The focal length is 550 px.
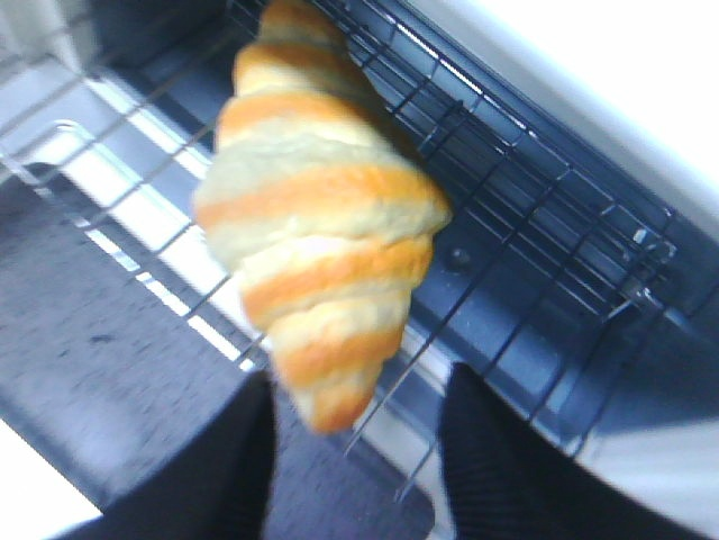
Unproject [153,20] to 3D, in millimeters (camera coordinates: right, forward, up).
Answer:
(-95, 249, 106)

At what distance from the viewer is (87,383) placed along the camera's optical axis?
236mm

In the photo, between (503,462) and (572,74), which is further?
(572,74)

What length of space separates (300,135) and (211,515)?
0.12 metres

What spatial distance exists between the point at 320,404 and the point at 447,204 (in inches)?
2.99

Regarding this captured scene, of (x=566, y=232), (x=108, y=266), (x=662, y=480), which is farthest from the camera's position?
(x=566, y=232)

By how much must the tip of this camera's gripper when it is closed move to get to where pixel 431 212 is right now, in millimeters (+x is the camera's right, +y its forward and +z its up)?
(21, 55, 46)

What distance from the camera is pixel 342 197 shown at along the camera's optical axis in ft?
0.53

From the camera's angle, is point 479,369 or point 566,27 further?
point 479,369

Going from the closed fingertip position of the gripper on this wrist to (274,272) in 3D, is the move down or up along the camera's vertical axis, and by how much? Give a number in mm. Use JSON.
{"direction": "up", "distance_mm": 28}

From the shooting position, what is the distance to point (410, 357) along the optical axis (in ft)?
0.78

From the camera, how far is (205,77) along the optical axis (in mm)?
260

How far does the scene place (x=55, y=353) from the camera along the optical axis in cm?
23.8

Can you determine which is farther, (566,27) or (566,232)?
(566,232)

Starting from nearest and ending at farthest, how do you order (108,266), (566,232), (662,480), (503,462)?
(503,462)
(662,480)
(108,266)
(566,232)

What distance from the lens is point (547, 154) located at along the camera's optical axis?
0.29 meters

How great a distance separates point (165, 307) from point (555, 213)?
19.7 cm

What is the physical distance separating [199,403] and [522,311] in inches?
6.02

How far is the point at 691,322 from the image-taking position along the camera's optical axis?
0.694 feet

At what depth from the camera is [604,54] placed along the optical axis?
0.10m

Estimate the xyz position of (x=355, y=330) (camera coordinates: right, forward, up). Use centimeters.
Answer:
(-0.2, 16.2, -2.1)

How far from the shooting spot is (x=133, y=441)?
23.3 cm

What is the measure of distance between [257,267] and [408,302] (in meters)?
0.05

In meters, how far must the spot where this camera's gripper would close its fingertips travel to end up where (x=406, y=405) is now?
0.12

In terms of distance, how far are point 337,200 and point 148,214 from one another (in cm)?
10.9

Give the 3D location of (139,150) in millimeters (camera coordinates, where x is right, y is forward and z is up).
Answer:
(-97, 240, 47)

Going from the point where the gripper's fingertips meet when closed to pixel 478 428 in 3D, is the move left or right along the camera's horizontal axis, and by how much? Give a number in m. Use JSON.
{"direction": "right", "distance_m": 0.017}
